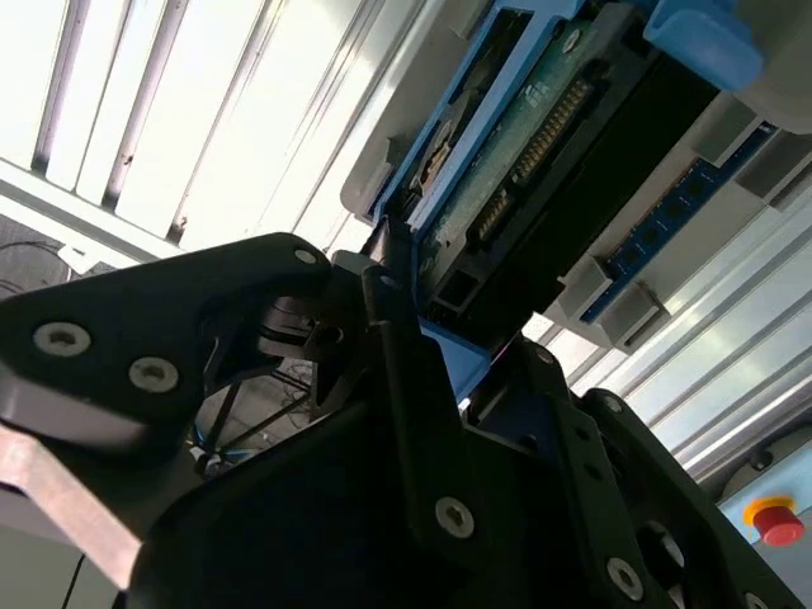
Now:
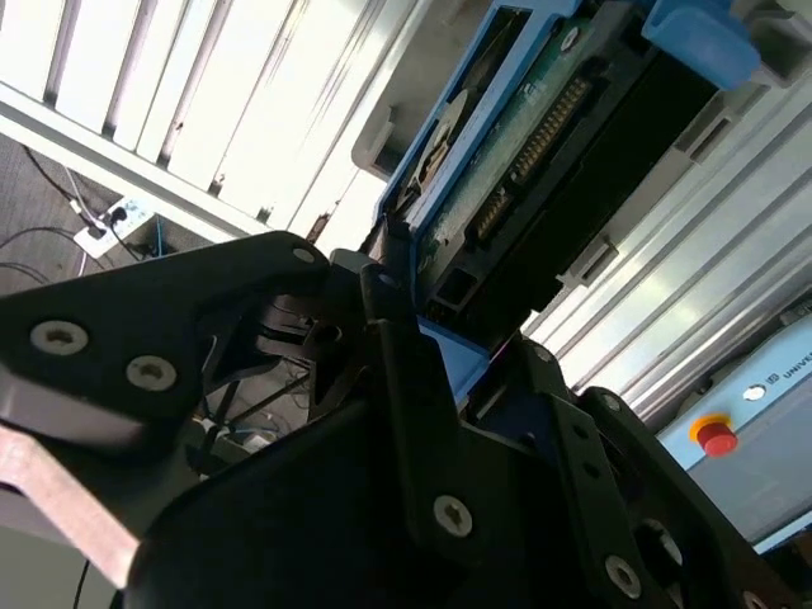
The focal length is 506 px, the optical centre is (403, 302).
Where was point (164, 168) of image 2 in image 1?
[111, 210]
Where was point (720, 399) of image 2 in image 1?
[783, 478]
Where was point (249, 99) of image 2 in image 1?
[213, 126]
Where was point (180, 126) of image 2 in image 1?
[130, 159]
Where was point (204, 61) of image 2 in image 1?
[155, 79]
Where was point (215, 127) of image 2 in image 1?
[172, 160]
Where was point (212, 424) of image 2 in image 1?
[202, 452]
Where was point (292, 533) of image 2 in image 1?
on the gripper
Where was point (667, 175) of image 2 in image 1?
[735, 220]
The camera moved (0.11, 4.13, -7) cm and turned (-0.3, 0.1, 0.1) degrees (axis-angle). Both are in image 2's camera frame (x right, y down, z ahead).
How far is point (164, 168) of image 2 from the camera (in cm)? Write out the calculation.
Match in image 1: (111, 210)
Lens distortion: small
Corrected for the turn = (111, 210) rotated by (0.3, -0.1, -0.1) degrees = (109, 208)
Disparity in x = 109 - 164 = -55 px
Pixels from centre = 109 - 403 = -294 px
Depth = (focal length * move right - pixels from centre * move ahead) / disparity = (506 * 0.11 - (-294) * (-7)) / (-55) = (55.66 - 2058) / (-55) = -2002.34 / (-55) = 36.4 cm
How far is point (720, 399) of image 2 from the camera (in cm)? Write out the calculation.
Match in image 1: (783, 478)
Lens distortion: small
Corrected for the turn = (783, 478) rotated by (0.3, -0.1, -0.1) degrees = (781, 474)
Disparity in y = 474 - 399 = 75 px
Pixels from centre = 474 - 302 = 172 px
Depth = (focal length * move down - pixels from centre * move ahead) / disparity = (506 * 4.13 - 172 * (-7)) / 75 = (2089.78 - (-1204)) / 75 = 3293.78 / 75 = 43.9 cm
